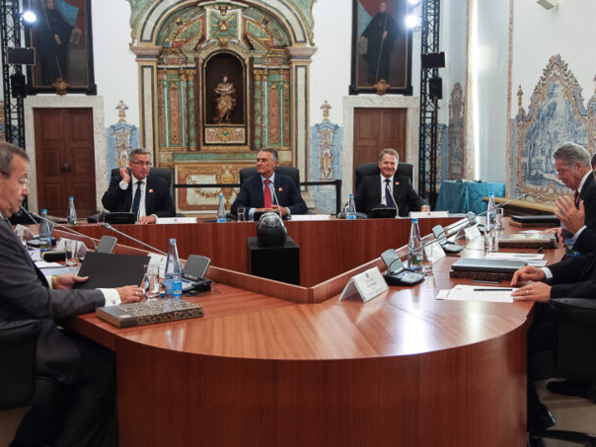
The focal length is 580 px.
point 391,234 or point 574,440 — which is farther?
point 391,234

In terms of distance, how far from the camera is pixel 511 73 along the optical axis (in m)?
7.94

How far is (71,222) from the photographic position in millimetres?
4505

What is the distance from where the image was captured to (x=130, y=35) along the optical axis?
977cm

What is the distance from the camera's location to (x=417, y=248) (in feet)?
9.68

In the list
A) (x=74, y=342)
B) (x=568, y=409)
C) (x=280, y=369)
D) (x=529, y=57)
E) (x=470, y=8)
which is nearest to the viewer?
(x=280, y=369)

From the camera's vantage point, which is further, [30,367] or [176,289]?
[176,289]

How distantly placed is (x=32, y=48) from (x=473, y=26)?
22.2 ft

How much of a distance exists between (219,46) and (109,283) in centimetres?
831

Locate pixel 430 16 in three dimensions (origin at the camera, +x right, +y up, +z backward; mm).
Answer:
(2329, 3641, -10306)

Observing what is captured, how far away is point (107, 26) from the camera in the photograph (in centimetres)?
968

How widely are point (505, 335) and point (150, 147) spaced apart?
894 centimetres

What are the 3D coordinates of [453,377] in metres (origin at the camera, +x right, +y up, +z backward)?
(0.43, -0.43, -1.63)

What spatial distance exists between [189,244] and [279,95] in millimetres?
6411

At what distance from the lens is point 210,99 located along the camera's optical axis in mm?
10319

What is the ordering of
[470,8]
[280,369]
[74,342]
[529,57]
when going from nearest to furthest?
[280,369], [74,342], [529,57], [470,8]

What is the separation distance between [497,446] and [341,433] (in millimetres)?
507

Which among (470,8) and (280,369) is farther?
(470,8)

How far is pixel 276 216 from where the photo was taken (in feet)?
12.4

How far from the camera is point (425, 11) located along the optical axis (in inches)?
395

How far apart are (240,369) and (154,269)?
42.3 inches

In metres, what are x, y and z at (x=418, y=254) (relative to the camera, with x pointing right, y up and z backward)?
(0.61, -0.15, -2.96)

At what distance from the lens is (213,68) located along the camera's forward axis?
33.9ft
